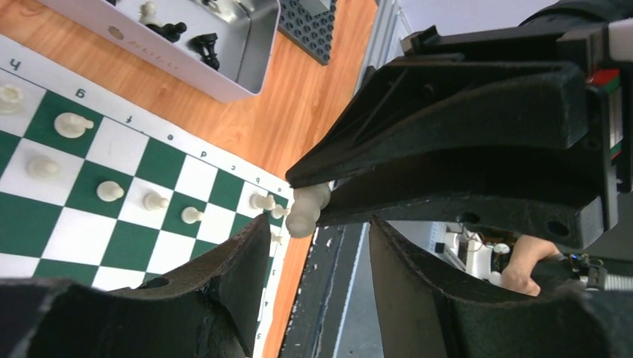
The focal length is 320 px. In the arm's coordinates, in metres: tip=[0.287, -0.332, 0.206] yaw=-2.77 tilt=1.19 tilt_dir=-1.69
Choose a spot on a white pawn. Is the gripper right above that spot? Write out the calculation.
White pawn: pixel (71, 124)
Going straight down, the gripper lands at: (318, 219)
Gap right in the image: about -0.055 m
Gap up in the image: about 0.062 m
Image right, in the arm's axes = (cos(yaw), sin(yaw)) = (cos(-2.77), sin(-2.77)) = (-0.932, -0.363)
Image up, in the arm's axes = (-sin(yaw), cos(yaw)) = (0.363, -0.932)
Move = gap right * image right + gap up * image up = -0.055 * (-0.932, -0.363) + 0.062 * (0.363, -0.932) = (0.074, -0.038) m
New position = tip + move = (0.287, -0.332) + (0.074, -0.038) = (0.361, -0.370) m
Distance to move = sqrt(0.074^2 + (-0.038)^2) = 0.083 m
Lined up (within 0.02 m)? 0.083 >= 0.02, so no
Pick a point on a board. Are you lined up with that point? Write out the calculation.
Board: pixel (80, 238)
Going straight down, the gripper lands at: (318, 219)
Gap right in the image: about -0.044 m
Gap up in the image: about -0.019 m
Image right, in the arm's axes = (cos(yaw), sin(yaw)) = (cos(-2.77), sin(-2.77)) = (-0.932, -0.363)
Image up, in the arm's axes = (-sin(yaw), cos(yaw)) = (0.363, -0.932)
Move = gap right * image right + gap up * image up = -0.044 * (-0.932, -0.363) + (-0.019) * (0.363, -0.932) = (0.034, 0.034) m
New position = tip + move = (0.287, -0.332) + (0.034, 0.034) = (0.321, -0.298) m
Distance to move = sqrt(0.034^2 + 0.034^2) = 0.048 m
Lined up (within 0.02 m)? 0.048 >= 0.02, so no
